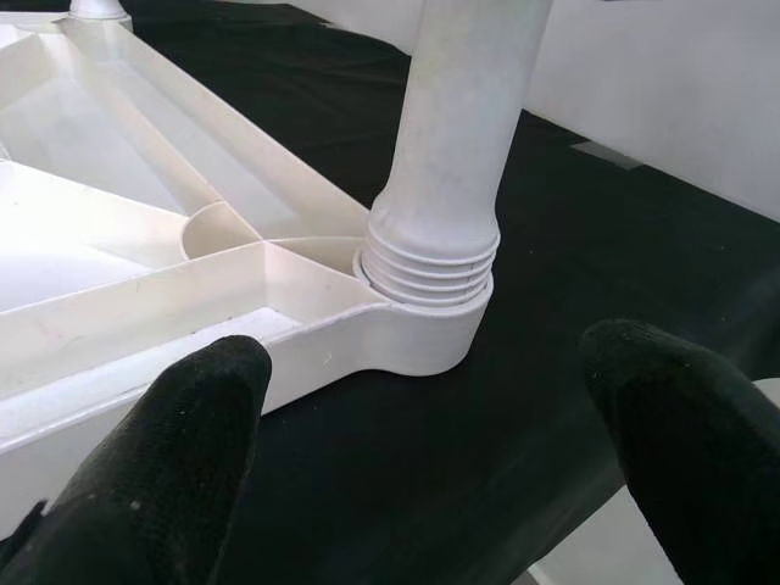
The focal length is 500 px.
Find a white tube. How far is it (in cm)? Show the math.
Location: (432, 243)
Edge pixels: (399, 132), (504, 157)
Size in pixels = sqrt((504 - 399)^2 + (157 - 132)^2) = 108 px
True size ≈ 3.8 cm
Distance from the camera = focal length * true size / size in pixels = 500 * 3.8 / 108 = 17.6 cm
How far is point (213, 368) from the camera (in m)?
0.080
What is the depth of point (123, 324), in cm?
17.1
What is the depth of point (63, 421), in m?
0.129
